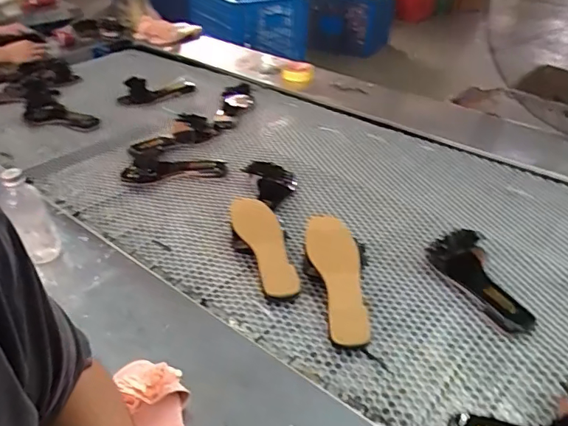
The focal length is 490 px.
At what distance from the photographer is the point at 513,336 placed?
76.1 cm

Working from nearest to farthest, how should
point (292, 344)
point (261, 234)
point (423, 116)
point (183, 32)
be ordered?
point (292, 344) < point (261, 234) < point (423, 116) < point (183, 32)

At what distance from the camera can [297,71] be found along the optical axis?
1.70 metres

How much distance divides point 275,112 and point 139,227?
660 millimetres

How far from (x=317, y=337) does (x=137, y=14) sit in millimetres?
1835

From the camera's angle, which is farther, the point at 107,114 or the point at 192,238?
the point at 107,114

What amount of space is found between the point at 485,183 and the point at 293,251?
0.52m

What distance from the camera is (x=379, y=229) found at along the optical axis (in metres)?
1.02

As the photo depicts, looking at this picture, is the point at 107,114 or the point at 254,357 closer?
the point at 254,357

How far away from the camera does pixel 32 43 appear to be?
1.86 metres

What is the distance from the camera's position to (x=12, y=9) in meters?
2.43

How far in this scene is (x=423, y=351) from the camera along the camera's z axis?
75.6 centimetres

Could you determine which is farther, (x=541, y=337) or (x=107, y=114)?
(x=107, y=114)

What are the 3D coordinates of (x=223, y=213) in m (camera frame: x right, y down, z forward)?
(-0.126, 0.001, 1.021)

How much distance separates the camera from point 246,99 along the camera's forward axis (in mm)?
1508

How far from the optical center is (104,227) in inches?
39.56

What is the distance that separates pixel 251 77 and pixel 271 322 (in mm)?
1191

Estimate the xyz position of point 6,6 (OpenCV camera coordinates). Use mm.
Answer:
(-1364, -1016, 2430)

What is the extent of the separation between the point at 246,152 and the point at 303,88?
444mm

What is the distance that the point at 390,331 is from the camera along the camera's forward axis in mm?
786

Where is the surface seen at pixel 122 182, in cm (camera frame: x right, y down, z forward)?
(-37.2, -7.1, 114.2)

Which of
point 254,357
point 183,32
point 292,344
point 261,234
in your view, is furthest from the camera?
point 183,32

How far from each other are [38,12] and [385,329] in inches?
98.21
